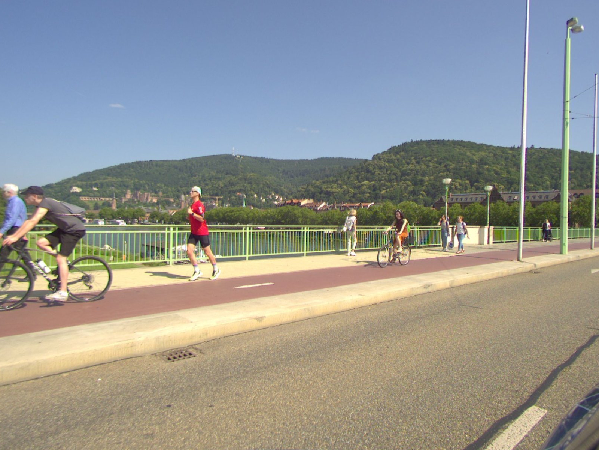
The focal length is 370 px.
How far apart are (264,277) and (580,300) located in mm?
6510

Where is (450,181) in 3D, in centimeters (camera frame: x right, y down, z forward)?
(787, -220, 1966)

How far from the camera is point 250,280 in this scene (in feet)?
25.9

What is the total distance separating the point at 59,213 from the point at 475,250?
1688cm

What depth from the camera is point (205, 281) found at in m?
7.62

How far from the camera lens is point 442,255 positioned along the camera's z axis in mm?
14617

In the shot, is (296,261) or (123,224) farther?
(296,261)

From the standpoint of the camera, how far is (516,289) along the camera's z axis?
8.83 meters

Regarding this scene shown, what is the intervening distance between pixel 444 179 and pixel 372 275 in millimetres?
12720

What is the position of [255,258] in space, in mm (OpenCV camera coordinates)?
(-1419, 1026, 11811)

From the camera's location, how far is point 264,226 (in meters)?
11.8

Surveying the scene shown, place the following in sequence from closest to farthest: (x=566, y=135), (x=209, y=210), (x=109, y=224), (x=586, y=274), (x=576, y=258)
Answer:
1. (x=209, y=210)
2. (x=109, y=224)
3. (x=586, y=274)
4. (x=576, y=258)
5. (x=566, y=135)

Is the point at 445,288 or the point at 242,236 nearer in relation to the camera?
the point at 445,288

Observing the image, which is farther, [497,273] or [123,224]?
[497,273]

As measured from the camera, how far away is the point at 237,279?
7.85 meters

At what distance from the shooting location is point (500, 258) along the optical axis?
570 inches

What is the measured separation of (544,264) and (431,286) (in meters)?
8.00

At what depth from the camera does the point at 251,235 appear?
11.5 meters

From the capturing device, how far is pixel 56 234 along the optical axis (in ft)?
18.0

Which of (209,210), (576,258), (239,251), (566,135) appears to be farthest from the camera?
(566,135)

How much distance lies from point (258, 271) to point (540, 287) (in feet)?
23.0

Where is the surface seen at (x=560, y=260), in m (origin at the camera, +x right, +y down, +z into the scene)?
(10.45, 1.35, 15.28)

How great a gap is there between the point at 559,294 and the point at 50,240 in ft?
32.3
